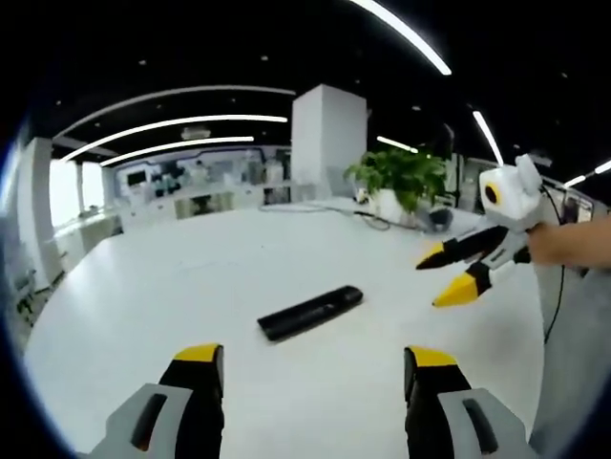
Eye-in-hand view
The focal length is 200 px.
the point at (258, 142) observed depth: 4256 mm
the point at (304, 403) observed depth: 139 mm
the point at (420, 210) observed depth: 643 mm
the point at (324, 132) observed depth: 2891 mm
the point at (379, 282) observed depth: 337 mm
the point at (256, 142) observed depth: 4240 mm
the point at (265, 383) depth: 156 mm
